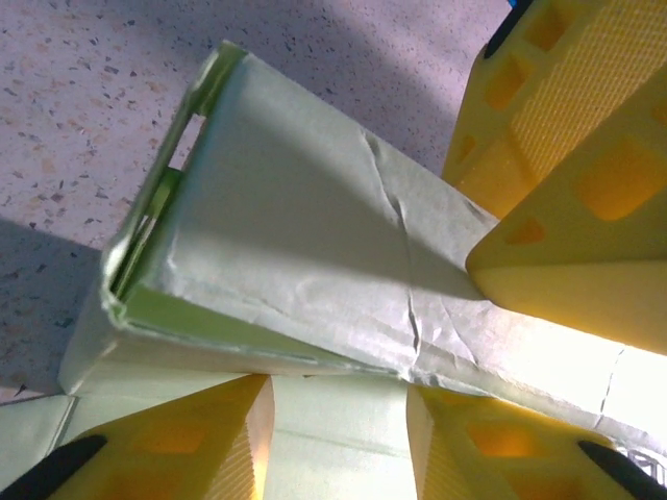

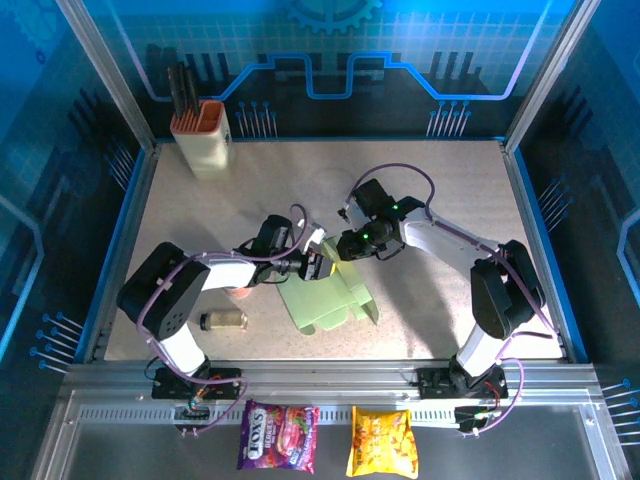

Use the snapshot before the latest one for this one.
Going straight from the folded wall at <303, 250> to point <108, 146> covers 121 mm.
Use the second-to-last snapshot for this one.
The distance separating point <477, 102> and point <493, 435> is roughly 67 mm.
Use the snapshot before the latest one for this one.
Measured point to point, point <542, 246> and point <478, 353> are 22 mm apart.
